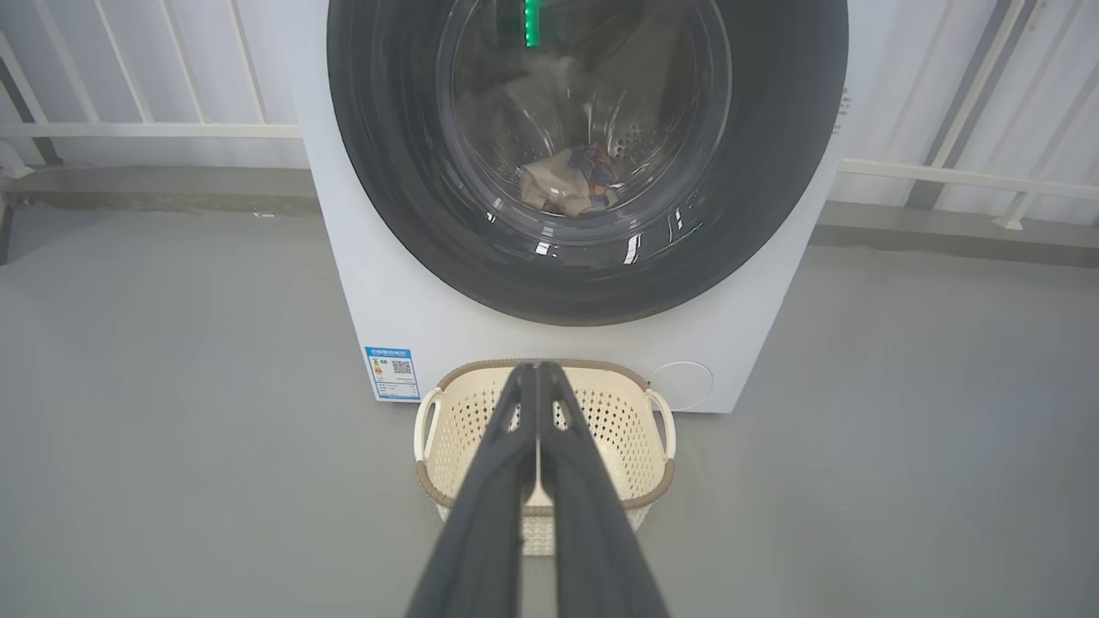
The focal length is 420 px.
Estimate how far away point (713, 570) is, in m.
0.466
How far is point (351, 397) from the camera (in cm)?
66.3
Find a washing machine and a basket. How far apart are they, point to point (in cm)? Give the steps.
Washing machine: at (573, 151), depth ≈ 52.8 cm
Basket: at (616, 397), depth ≈ 57.4 cm
Gap in the image plane ≈ 32.9 cm
Depth gap = 57.4 - 52.8 = 4.6 cm
Straight-line distance = √(gap in the image plane² + depth gap²) = √(32.9² + 4.6²) = 33.2 cm
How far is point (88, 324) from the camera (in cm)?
76.4
